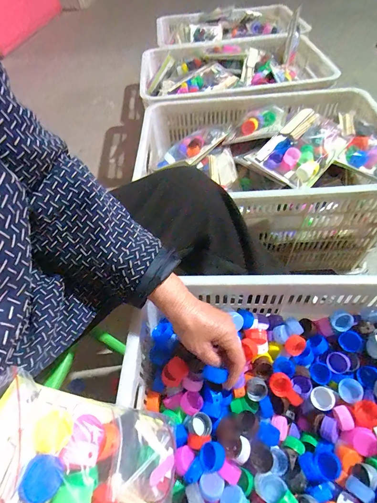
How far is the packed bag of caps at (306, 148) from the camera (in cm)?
63.4
